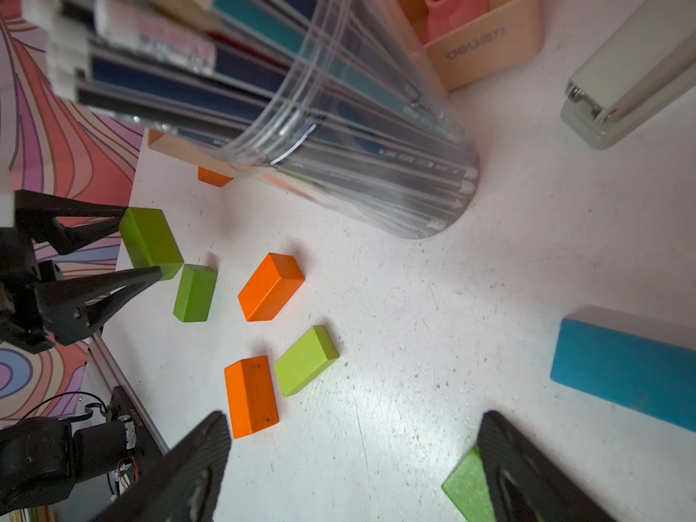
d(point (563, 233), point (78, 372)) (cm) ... 89.1
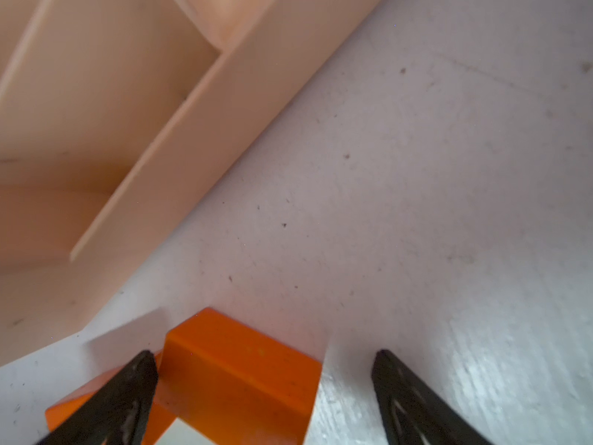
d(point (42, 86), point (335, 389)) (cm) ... 14.3
